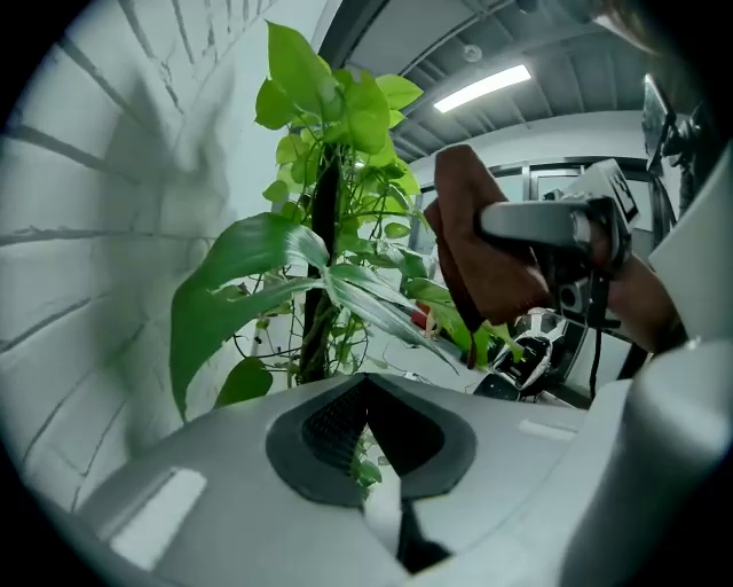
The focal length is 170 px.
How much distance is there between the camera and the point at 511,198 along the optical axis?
1824mm

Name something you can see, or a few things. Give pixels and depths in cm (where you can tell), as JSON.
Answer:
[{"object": "cloth", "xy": [480, 252], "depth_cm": 11.0}, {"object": "plant", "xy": [333, 252]}]

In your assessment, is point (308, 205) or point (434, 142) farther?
point (434, 142)

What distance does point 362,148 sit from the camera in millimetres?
265

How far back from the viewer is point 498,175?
75.70 inches

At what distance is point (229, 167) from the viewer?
0.375 metres

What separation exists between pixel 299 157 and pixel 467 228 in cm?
64.3

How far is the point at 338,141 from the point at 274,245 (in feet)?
0.865

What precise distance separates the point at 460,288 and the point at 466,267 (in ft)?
0.083

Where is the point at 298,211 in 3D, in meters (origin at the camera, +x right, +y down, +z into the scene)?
(-0.195, -0.225, 0.457)

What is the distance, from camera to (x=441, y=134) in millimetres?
2359

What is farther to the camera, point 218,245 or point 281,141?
point 281,141

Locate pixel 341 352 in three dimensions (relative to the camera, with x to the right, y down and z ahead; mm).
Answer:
(-78, 206, 541)

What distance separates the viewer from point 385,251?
0.935ft

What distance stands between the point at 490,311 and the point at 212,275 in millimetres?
216

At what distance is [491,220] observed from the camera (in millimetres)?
103

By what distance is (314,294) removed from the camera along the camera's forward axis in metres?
0.466
